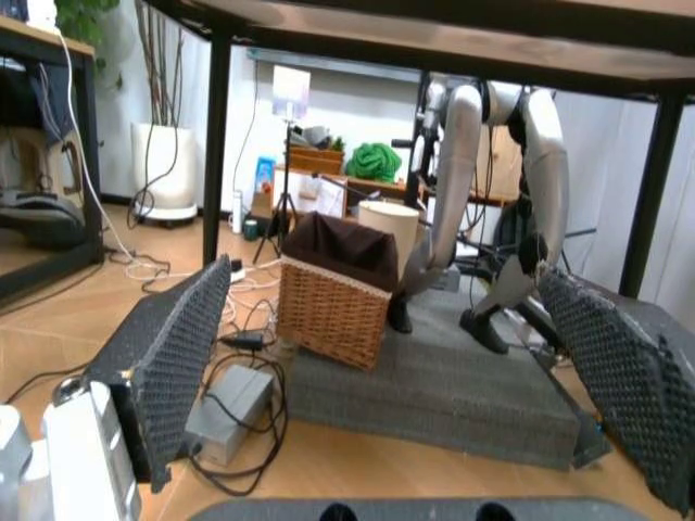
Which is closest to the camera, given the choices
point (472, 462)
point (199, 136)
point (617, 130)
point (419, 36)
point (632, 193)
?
point (419, 36)

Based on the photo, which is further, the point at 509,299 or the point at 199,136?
the point at 199,136

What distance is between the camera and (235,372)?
1011 millimetres

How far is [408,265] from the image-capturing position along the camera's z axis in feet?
3.720

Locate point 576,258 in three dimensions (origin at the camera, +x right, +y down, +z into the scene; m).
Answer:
(1.208, -0.011, 1.841)

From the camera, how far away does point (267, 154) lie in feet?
8.559

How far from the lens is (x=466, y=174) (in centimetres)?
97.6

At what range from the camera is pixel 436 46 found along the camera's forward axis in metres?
0.789

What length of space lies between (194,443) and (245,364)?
1.132 feet

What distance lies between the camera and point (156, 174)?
7.315 ft

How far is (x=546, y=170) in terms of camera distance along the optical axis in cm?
99.5

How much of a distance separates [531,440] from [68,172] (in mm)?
2589

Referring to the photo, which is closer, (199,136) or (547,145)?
(547,145)

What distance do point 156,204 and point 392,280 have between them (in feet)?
6.317

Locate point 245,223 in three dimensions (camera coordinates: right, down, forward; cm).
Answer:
(-66.4, -19.3, 234.1)

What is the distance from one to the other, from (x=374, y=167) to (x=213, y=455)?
5.698 ft

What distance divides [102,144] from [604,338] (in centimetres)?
326.0

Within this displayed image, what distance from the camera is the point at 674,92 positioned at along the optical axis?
0.833 meters

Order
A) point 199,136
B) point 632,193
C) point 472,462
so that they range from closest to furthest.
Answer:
point 472,462 < point 632,193 < point 199,136

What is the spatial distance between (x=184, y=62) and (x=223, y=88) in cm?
198.5

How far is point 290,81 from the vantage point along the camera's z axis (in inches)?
78.04

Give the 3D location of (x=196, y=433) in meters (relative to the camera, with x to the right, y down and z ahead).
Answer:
(-0.350, 0.301, 0.816)

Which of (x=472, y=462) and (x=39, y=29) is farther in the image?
(x=39, y=29)
